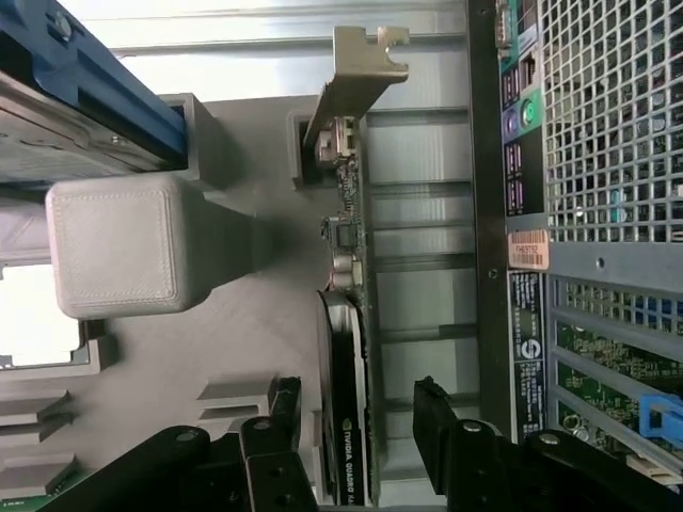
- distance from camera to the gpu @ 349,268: 15.5 cm
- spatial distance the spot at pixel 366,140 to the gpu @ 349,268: 10.0 cm
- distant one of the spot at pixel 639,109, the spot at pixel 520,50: the spot at pixel 520,50
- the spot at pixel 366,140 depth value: 22.8 cm
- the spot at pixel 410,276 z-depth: 23.3 cm
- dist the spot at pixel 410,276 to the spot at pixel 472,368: 6.2 cm
